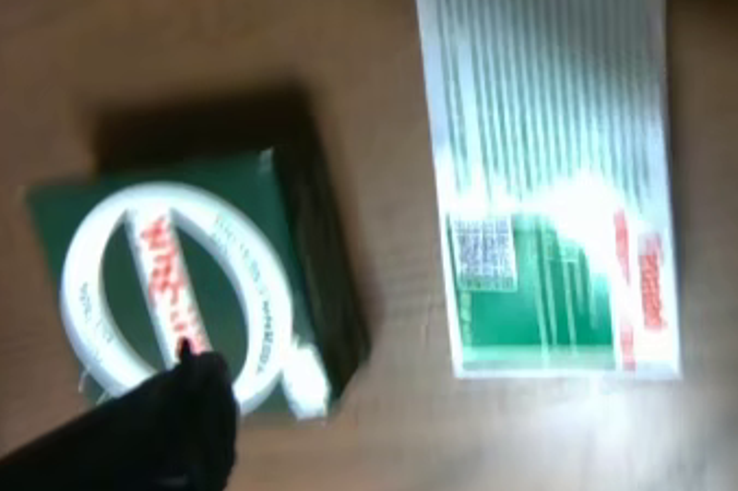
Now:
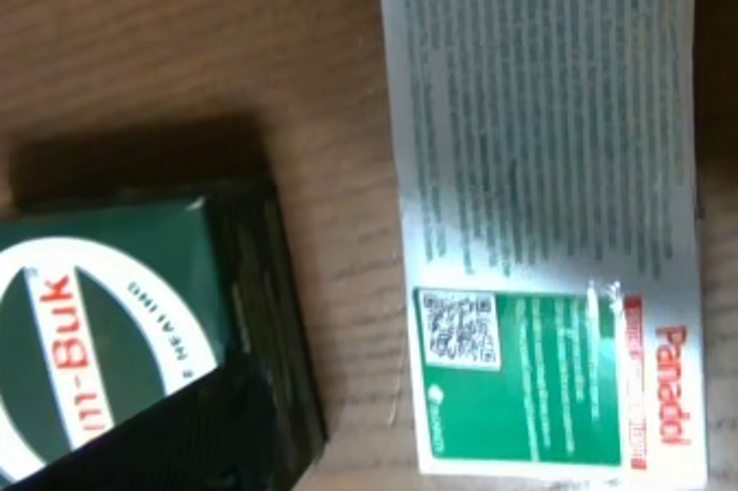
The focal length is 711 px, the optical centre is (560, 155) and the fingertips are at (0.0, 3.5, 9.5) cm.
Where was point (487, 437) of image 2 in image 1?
[506, 337]
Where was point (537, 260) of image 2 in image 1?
[544, 187]
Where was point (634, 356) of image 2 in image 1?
[622, 264]
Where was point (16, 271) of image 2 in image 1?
[120, 212]
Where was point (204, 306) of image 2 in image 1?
[276, 236]
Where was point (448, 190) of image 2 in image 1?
[472, 134]
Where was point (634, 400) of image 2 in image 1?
[622, 302]
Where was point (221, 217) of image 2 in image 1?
[284, 167]
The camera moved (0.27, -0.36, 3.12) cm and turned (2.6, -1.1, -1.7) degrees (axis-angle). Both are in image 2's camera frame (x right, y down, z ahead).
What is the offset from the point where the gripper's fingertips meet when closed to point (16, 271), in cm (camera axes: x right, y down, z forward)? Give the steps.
Same point in image 1: (120, 212)
Lens distortion: small
Corrected for the turn = (120, 212) rotated by (-2.6, 1.1, 1.7) degrees = (135, 231)
Shift in x = 135 − 16 = 119 px
Pixels from centre = 135 − 560 = -425 px
Depth = (focal length × move right − pixels from centre × move ahead) ÷ shift = (711 × 0.27 − (-425) × 3.12) ÷ 119 = (191.97 − (-1326)) ÷ 119 = 1517.97 ÷ 119 = 12.8 cm
Right of the camera = (x − centre x) × depth ÷ focal length = (16 − 560) × 12.8 ÷ 711 = -9.8 cm
Down from the camera = (y − centre y) × depth ÷ focal length = (271 − 155) × 12.8 ÷ 711 = 2.1 cm
Offset = (right, down, depth) − fingertips = (-9.8, 2.1, 12.8) − (0.0, 3.5, 9.5) = (-9.8, -1.4, 3.3) cm
Between the fingers? no
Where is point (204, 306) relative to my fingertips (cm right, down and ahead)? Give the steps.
Same point in image 1: (276, 236)
Lens distortion: small
Corrected for the turn = (276, 236) rotated by (-2.6, 1.1, 1.7) degrees = (287, 260)
Shift in x = 287 − 204 = 83 px
Pixels from centre = 287 − 560 = -273 px
Depth = (focal length × move right − pixels from centre × move ahead) ÷ shift = (711 × 0.27 − (-273) × 3.12) ÷ 83 = (191.97 − (-851.76)) ÷ 83 = 1043.73 ÷ 83 = 12.6 cm
Right of the camera = (x − centre x) × depth ÷ focal length = (204 − 560) × 12.6 ÷ 711 = -6.3 cm
Down from the camera = (y − centre y) × depth ÷ focal length = (306 − 155) × 12.6 ÷ 711 = 2.7 cm
Offset = (right, down, depth) − fingertips = (-6.3, 2.7, 12.6) − (0.0, 3.5, 9.5) = (-6.3, -0.8, 3.1) cm
Between the fingers? no
